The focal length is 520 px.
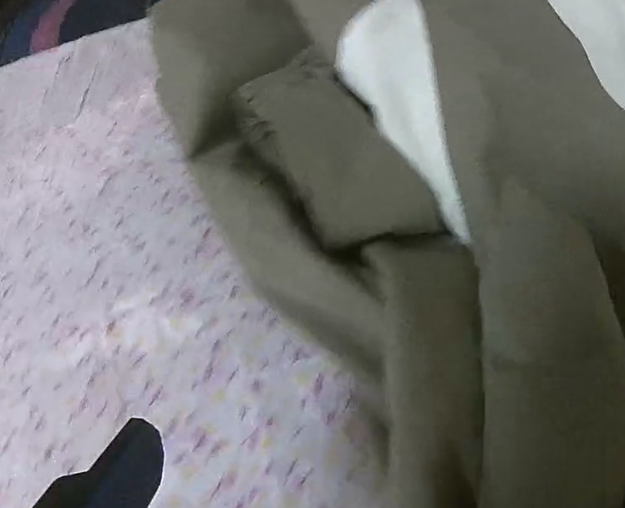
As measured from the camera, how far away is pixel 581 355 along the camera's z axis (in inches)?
3.10

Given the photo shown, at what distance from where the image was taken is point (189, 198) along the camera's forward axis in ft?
0.868

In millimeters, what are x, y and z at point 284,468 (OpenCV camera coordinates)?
(-11, 72, 163)

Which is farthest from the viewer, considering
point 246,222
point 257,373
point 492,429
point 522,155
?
point 257,373

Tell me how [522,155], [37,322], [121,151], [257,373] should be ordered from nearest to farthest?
[522,155] → [257,373] → [37,322] → [121,151]

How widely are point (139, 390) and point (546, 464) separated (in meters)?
0.158

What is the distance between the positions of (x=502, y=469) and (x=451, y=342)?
0.093 ft

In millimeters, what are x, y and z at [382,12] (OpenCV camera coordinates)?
(19, -71, 139)

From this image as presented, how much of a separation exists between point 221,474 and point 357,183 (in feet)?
0.355

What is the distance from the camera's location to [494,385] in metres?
0.085

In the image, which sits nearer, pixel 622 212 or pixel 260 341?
pixel 622 212

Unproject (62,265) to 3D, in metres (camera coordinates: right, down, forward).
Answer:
(-0.128, 0.004, 0.242)

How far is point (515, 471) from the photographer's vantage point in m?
0.077

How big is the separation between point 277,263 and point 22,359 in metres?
0.149

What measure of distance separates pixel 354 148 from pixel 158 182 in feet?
0.573

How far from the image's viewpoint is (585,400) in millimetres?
77

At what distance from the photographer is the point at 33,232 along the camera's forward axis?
10.33 inches

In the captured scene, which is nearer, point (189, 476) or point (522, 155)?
point (522, 155)

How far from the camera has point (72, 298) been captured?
22.6cm

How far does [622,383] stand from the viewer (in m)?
0.076

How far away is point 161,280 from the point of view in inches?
8.96

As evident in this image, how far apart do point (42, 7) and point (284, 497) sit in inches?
62.77

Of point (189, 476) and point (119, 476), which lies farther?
point (189, 476)
